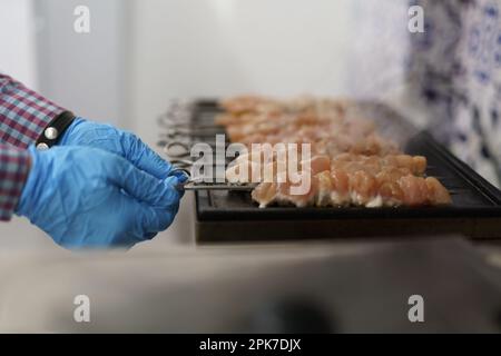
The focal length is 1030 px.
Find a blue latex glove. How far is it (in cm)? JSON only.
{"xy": [95, 198], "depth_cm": 112.8}
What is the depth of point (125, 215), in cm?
115.1
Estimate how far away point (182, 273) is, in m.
1.341
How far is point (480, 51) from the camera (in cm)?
157.9
